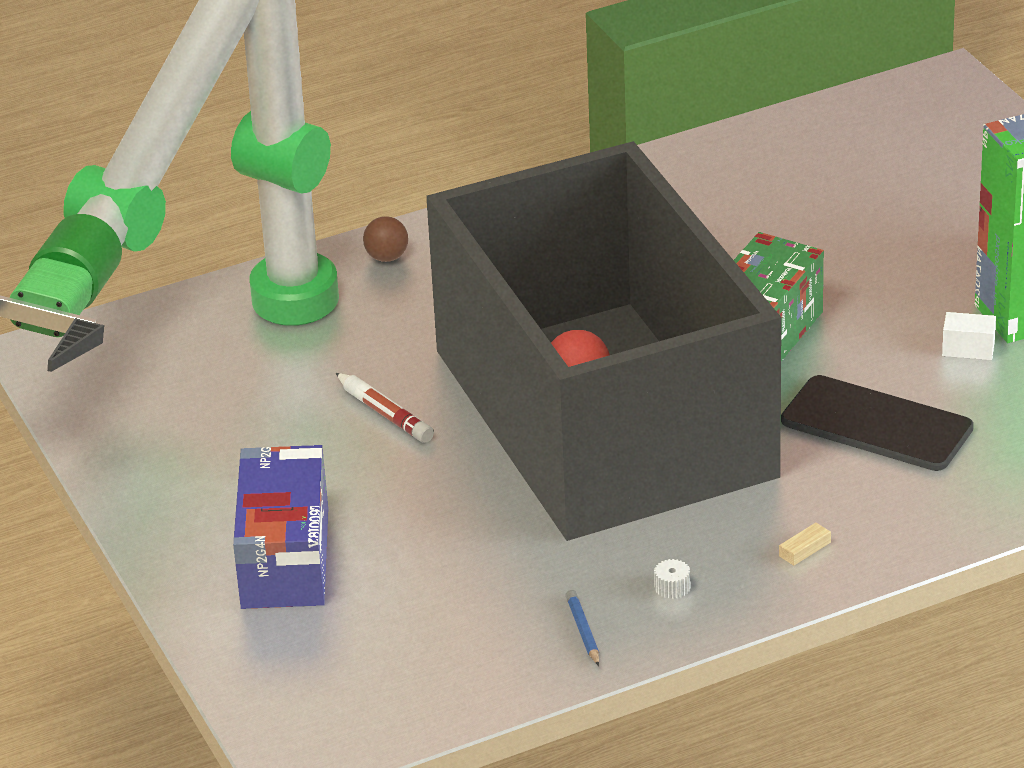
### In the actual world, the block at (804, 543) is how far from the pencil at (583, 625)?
21 cm

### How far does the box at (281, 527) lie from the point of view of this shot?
278 cm

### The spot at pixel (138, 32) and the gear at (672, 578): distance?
234 cm

